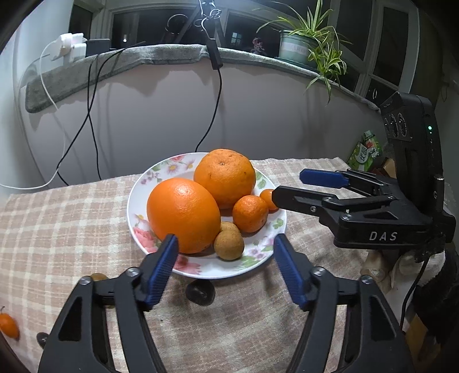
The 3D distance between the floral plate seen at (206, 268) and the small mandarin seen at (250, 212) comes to 6.7 cm.
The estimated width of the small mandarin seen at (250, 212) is 3.8 cm.
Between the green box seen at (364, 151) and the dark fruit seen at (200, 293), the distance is 83.4 cm.
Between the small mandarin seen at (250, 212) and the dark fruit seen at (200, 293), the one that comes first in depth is the dark fruit.
